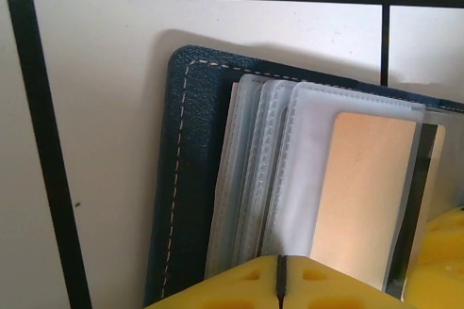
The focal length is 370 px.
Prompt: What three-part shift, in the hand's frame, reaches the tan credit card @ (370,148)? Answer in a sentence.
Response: To land the fingertips on the tan credit card @ (370,148), translate the gripper 2.5 centimeters to the right, 2.3 centimeters up and 2.5 centimeters forward.

